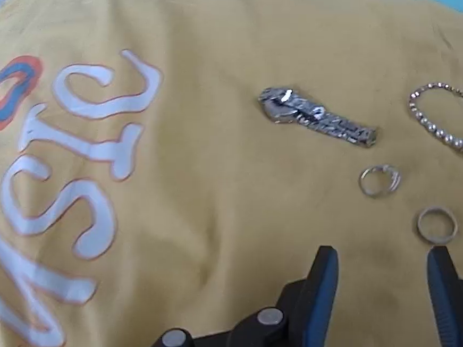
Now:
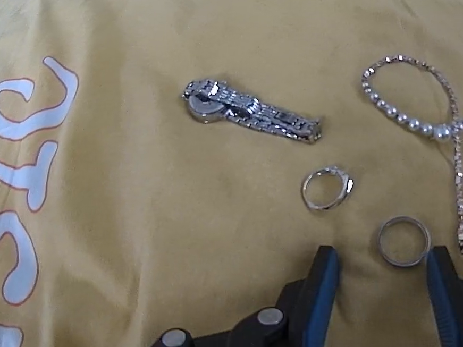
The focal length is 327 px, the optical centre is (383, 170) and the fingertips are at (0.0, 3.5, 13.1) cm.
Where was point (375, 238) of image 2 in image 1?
[415, 221]
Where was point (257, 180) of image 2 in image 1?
[323, 170]
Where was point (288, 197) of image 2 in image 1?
[349, 185]
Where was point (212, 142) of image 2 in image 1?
[285, 138]
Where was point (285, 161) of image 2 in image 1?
[346, 158]
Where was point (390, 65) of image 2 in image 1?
[431, 90]
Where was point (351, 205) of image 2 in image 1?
[398, 195]
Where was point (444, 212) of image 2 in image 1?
out of view
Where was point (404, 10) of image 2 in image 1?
[442, 43]
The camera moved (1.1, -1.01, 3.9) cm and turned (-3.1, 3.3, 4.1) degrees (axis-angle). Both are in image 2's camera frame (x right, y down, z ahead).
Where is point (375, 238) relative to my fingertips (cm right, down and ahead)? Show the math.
In image 1: (415, 221)
Lens distortion: small
Corrected for the turn = (415, 221) rotated by (3.1, -3.3, -4.1) degrees = (399, 201)
Shift in y = 201 - 238 = -37 px
Pixels from centre = 201 - 170 = 31 px
Depth = (focal length * move down - pixels from centre * move ahead) / shift = (327 * (-1.01) - 31 * 3.9) / (-37) = (-330.27 - 120.9) / (-37) = -451.17 / (-37) = 12.2 cm
Right of the camera = (x - centre x) * depth / focal length = (375 - 383) * 12.2 / 327 = -0.3 cm
Down from the camera = (y - centre y) * depth / focal length = (238 - 170) * 12.2 / 327 = 2.5 cm
Offset = (right, down, depth) - fingertips = (-0.3, 2.5, 12.2) - (0.0, 3.5, 13.1) = (-0.3, -1.0, -0.9) cm
Would closing now pinch that exact spot? maybe
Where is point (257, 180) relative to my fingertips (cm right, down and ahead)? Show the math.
In image 1: (323, 170)
Lens distortion: too large to triangulate
Estimated depth ~ 12.4 cm
Right of the camera ~ -5.0 cm
Down from the camera ~ 0.4 cm
Offset = (right, down, depth) - fingertips = (-5.0, 0.4, 12.4) - (0.0, 3.5, 13.1) = (-5.0, -3.1, -0.7) cm
Would closing now pinch that exact spot? no
